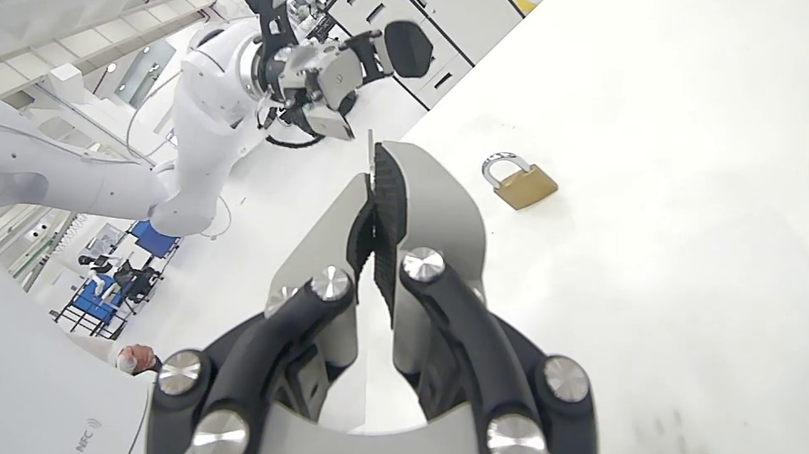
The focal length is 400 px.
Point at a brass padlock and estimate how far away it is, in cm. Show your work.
Pixel: (523, 189)
Endpoints: (500, 198), (530, 165)
Span in the image = sqrt((530 - 500)^2 + (198 - 165)^2) = 45 px
Physical span: about 3.9 cm
Depth = focal length * physical span / span in the image = 400 * 3.9 / 45 = 34.7 cm
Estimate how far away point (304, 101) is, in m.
0.376
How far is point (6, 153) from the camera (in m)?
0.434
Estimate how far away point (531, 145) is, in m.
0.409
